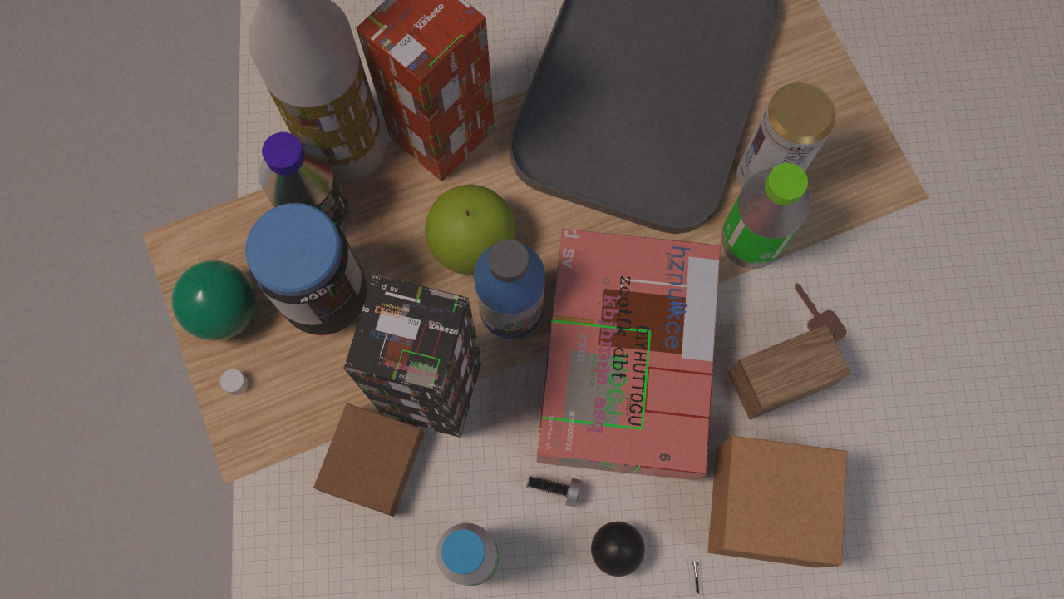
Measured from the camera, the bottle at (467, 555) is 27 inches away.
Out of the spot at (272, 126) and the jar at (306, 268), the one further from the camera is the spot at (272, 126).
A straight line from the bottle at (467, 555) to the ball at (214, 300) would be 12 inches long.
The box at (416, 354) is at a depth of 26 inches.
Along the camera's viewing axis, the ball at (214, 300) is 32 inches out.
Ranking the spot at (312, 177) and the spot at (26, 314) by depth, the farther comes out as the spot at (26, 314).
